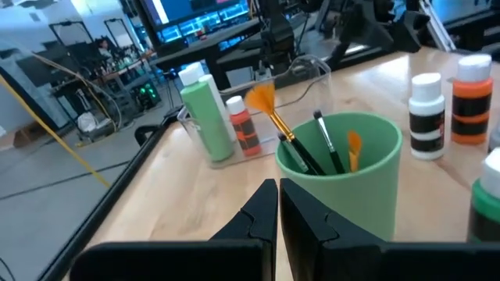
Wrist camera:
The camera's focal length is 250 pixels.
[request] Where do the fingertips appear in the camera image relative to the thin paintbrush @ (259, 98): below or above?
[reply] below
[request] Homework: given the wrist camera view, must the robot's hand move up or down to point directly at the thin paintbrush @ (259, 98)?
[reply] up
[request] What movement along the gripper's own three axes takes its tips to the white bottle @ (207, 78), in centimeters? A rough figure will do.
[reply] left: 9 centimeters / up: 1 centimeter / forward: 36 centimeters
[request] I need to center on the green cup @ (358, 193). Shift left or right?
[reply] right
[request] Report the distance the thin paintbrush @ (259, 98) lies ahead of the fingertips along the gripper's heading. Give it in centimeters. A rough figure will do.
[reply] around 10 centimeters
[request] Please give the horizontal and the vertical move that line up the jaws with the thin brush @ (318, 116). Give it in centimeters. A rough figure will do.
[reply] right: 5 centimeters / up: 0 centimeters
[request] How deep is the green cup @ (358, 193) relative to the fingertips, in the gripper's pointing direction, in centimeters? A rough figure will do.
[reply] around 4 centimeters
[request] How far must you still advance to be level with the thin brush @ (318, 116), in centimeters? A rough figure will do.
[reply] around 11 centimeters
